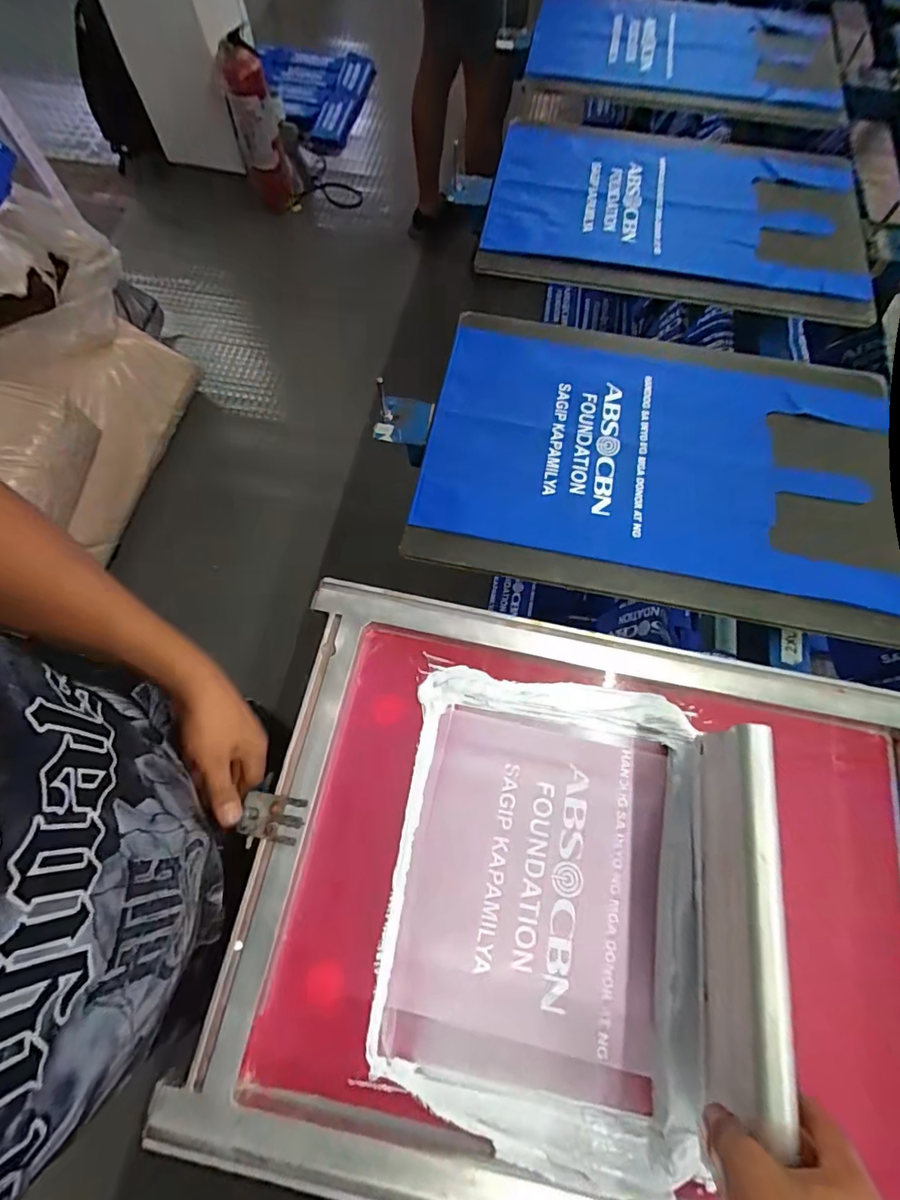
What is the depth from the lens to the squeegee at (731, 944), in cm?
38.6
